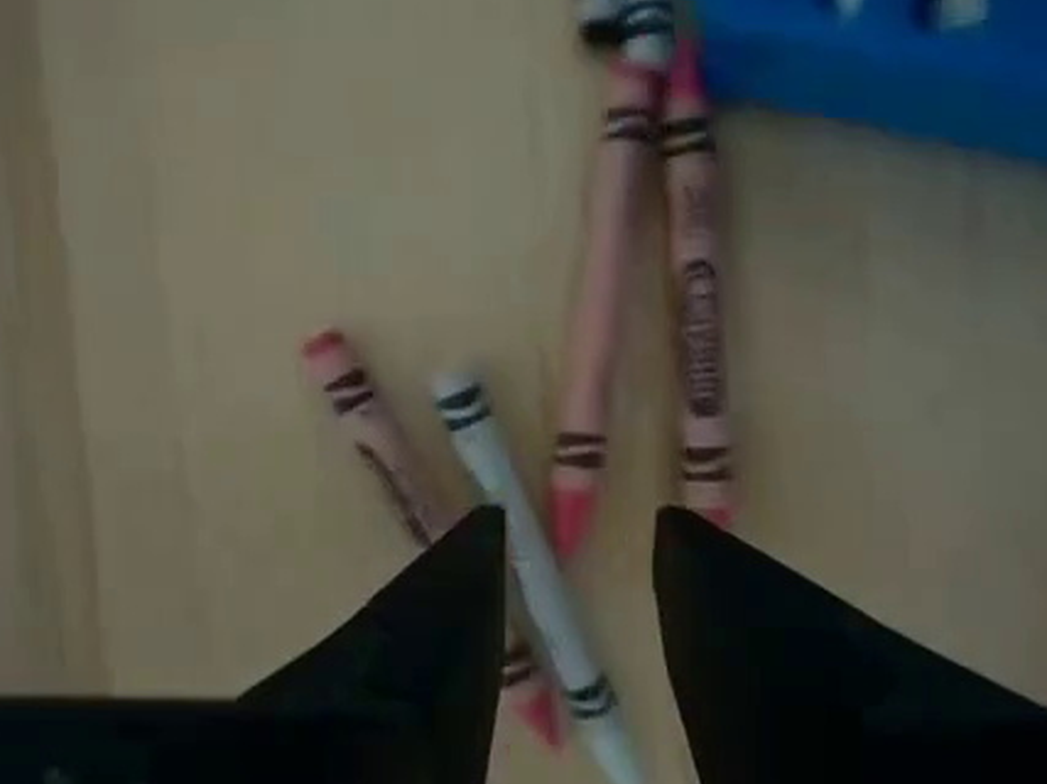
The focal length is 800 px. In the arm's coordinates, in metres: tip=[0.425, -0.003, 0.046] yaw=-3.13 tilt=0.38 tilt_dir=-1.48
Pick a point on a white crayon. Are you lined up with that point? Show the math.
White crayon: pixel (538, 564)
Where the gripper would land: (576, 515)
Offset right in the image ~ -0.008 m
Offset up in the image ~ -0.010 m
Image right, in the arm's axes = (cos(yaw), sin(yaw)) = (cos(-3.13), sin(-3.13)) = (-1.000, -0.012)
Image up, in the arm's axes = (-sin(yaw), cos(yaw)) = (0.012, -1.000)
Move = offset right * image right + offset up * image up = -0.008 * (-1.000, -0.012) + (-0.010) * (0.012, -1.000) = (0.008, 0.010) m
Goal = tip + move = (0.425, -0.003) + (0.008, 0.010) = (0.433, 0.007) m
Length of the move = sqrt(0.008**2 + 0.010**2) = 0.013 m
Lined up (within 0.02 m)? 0.013 < 0.02, so yes
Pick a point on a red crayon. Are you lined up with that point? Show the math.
Red crayon: pixel (369, 427)
Where the gripper would land: (576, 515)
Offset right in the image ~ -0.040 m
Offset up in the image ~ 0.016 m
Image right, in the arm's axes = (cos(yaw), sin(yaw)) = (cos(-3.13), sin(-3.13)) = (-1.000, -0.012)
Image up, in the arm's axes = (-sin(yaw), cos(yaw)) = (0.012, -1.000)
Move = offset right * image right + offset up * image up = -0.040 * (-1.000, -0.012) + 0.016 * (0.012, -1.000) = (0.040, -0.016) m
Goal = tip + move = (0.425, -0.003) + (0.040, -0.016) = (0.465, -0.019) m
Length of the move = sqrt(0.040**2 + (-0.016)**2) = 0.043 m
Lined up (within 0.02 m)? 0.043 >= 0.02, so no
